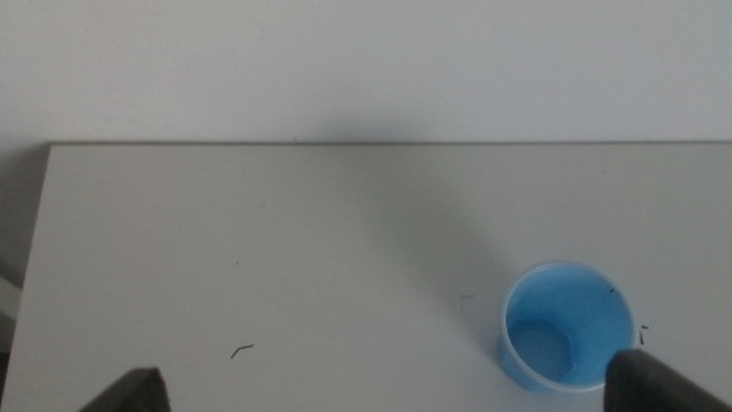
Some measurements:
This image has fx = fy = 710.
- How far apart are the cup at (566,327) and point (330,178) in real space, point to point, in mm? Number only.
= 190
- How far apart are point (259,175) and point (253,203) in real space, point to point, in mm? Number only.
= 23
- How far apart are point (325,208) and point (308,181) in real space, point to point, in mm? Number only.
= 25
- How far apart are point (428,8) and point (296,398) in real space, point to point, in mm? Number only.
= 245
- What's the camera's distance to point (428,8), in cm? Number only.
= 38.1
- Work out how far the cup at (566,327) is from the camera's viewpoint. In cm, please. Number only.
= 44.5
